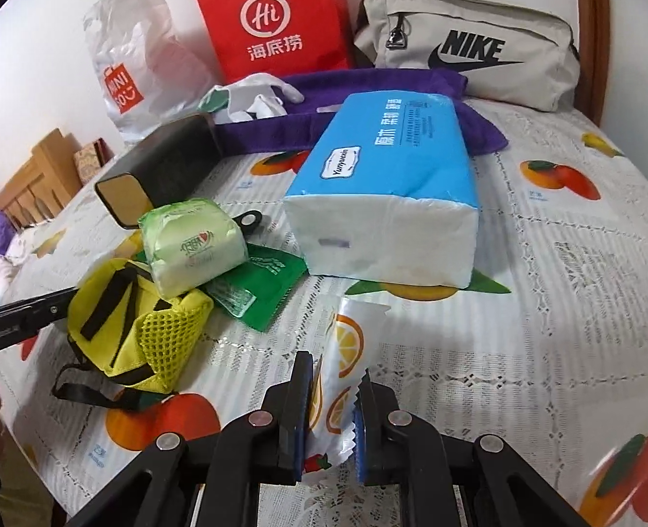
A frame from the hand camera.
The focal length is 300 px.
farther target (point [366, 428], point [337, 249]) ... Point [337, 249]
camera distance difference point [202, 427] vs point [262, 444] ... 2.0 in
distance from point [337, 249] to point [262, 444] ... 3.9 in
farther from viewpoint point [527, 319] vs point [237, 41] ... Point [237, 41]
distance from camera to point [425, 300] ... 5.6 in
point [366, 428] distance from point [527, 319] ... 4.2 in
